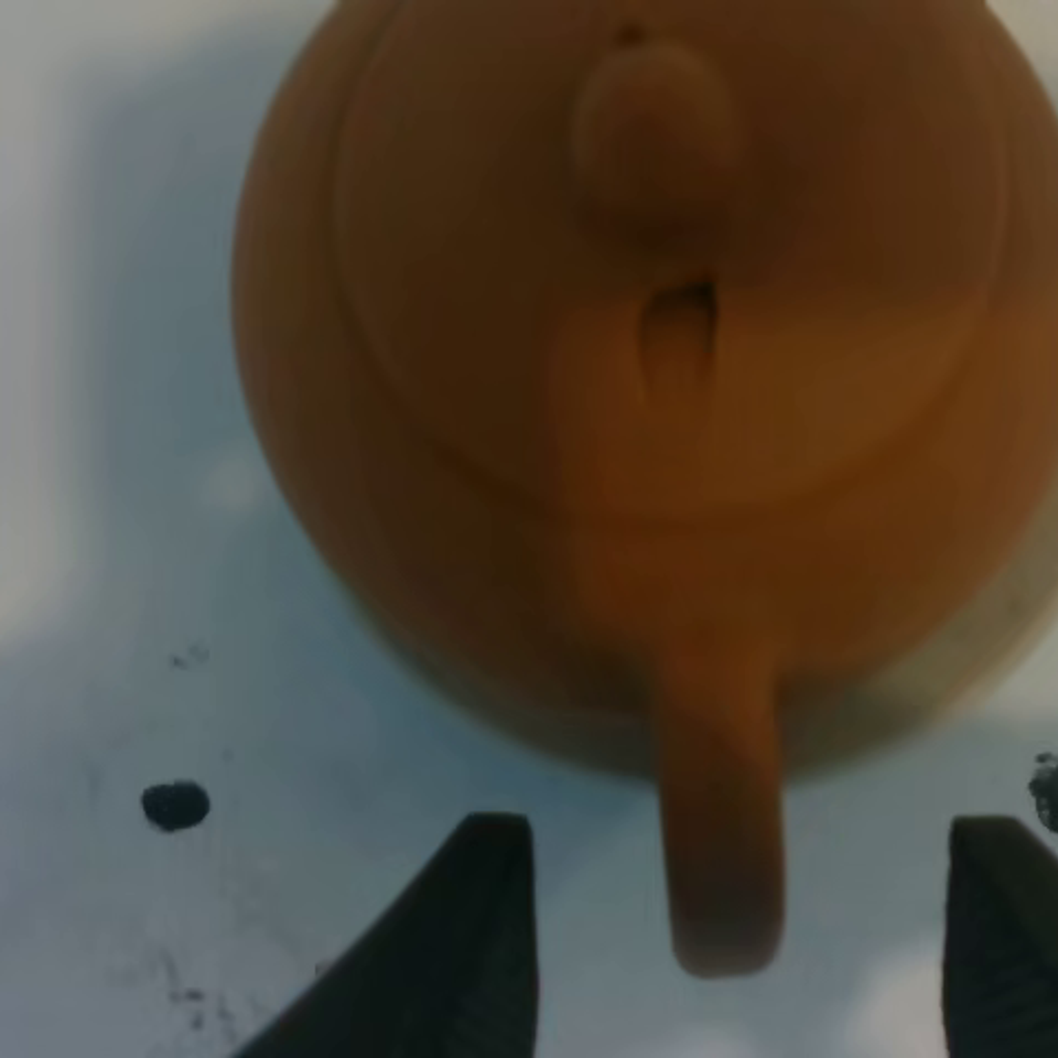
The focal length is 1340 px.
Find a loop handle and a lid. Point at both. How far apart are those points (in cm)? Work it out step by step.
Loop handle: at (724, 730), depth: about 11.4 cm
Lid: at (662, 245), depth: about 11.0 cm
Difference across the image: about 4.1 cm
Depth difference = 11.4 - 11.0 = 0.4 cm
Distance = sqrt(difference across the image^2 + depth difference^2) = sqrt(4.1^2 + 0.4^2) = 4.1 cm
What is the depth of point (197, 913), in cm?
17.6
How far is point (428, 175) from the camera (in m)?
0.113
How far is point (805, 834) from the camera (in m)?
0.174
